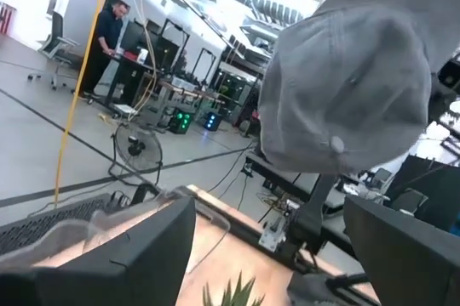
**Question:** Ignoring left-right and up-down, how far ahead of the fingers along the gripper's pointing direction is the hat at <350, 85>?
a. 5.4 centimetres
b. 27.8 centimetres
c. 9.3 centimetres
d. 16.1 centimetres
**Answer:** d

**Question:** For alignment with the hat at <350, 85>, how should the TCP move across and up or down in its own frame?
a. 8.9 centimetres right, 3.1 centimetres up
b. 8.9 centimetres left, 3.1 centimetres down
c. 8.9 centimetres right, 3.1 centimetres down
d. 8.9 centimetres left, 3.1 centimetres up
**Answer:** a

